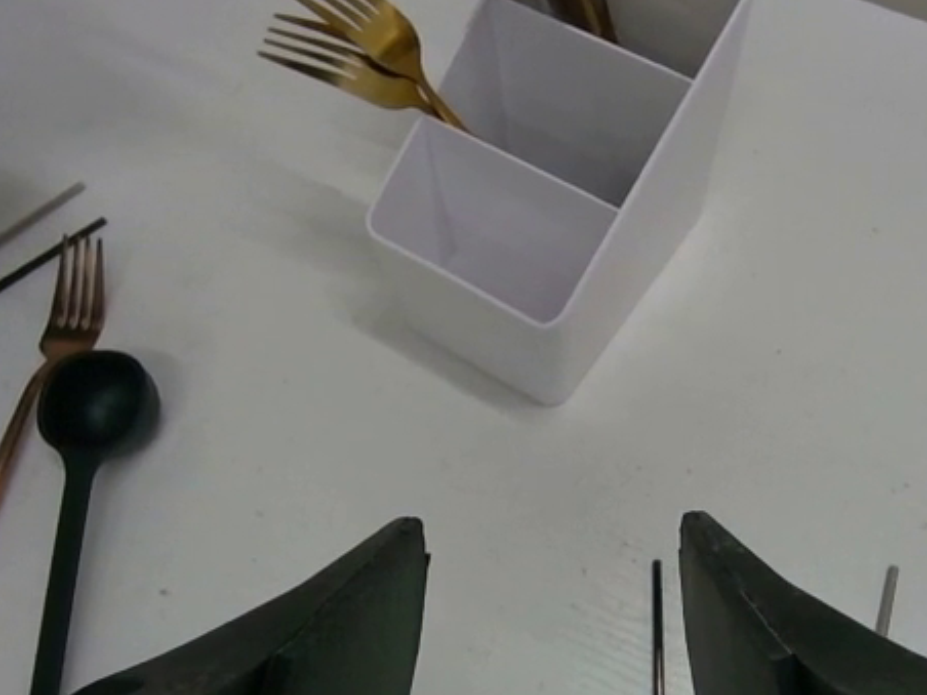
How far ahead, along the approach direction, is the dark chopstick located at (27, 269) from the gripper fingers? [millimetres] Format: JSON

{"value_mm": 237}

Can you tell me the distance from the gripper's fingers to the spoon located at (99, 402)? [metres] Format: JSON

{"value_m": 0.282}

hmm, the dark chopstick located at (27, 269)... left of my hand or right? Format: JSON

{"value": "left"}

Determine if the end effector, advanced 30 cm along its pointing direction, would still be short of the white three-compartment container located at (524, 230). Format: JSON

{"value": false}

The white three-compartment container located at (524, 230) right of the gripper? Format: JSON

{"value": false}

